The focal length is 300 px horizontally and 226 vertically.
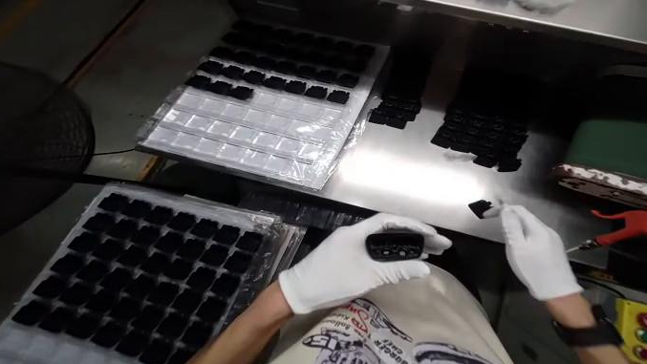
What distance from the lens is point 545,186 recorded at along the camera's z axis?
2.168 ft

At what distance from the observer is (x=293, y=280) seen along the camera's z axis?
0.309 metres

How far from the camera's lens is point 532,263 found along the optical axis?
0.338 meters

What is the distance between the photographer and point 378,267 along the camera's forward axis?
28.6 centimetres

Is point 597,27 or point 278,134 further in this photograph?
point 278,134

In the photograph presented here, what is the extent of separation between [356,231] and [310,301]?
3.45 inches

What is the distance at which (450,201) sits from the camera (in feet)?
2.231

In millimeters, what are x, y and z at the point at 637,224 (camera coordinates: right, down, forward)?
(539, 100, 450)

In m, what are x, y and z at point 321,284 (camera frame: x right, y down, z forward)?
(0.001, 0.119, 0.294)

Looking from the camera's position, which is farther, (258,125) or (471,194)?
(258,125)

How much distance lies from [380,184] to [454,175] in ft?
0.602

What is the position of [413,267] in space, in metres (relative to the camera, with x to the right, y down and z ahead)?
(0.082, 0.100, 0.276)

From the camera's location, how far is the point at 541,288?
0.335 meters

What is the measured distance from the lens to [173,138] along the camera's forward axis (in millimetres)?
783

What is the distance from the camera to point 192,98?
0.798 meters

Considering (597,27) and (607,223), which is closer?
(597,27)

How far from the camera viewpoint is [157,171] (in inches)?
67.57

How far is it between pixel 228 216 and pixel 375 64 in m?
0.643

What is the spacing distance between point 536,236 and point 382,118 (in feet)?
1.636

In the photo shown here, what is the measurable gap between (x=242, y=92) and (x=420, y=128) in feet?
1.558

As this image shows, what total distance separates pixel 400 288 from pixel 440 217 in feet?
1.046
